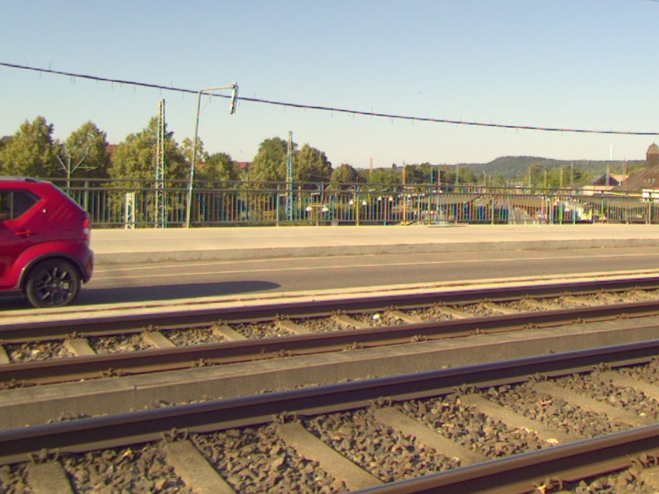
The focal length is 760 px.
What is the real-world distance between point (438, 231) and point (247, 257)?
253 inches

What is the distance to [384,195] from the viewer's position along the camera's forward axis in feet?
76.5

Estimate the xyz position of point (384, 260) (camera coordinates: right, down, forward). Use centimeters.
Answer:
(106, 24, 1455)

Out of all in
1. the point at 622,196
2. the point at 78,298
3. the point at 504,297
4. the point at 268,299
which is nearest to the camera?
the point at 268,299

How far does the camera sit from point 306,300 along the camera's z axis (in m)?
8.24

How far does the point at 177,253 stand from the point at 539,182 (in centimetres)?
1486

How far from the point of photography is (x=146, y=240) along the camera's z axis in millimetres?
9866

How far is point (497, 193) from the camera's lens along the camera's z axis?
25.3m

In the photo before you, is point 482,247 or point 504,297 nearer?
point 504,297

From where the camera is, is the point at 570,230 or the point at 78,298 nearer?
the point at 78,298

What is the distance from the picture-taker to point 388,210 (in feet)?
77.4

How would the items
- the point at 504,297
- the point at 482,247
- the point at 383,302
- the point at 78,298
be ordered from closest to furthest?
1. the point at 383,302
2. the point at 504,297
3. the point at 78,298
4. the point at 482,247

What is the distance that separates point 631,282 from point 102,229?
703 centimetres

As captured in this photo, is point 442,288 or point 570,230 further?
point 570,230

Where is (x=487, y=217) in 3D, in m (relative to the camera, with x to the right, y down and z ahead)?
(5.17, -0.92, 24.86)

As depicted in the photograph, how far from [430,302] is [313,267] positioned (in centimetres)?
476

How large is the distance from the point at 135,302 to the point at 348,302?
7.43 feet

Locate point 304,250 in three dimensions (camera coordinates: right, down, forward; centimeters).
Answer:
(-53, 5, 1696)

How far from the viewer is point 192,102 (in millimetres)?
19965

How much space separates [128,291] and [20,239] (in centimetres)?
144

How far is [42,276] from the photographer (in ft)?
30.6

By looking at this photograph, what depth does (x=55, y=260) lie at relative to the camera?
9323 mm

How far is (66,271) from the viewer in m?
9.42
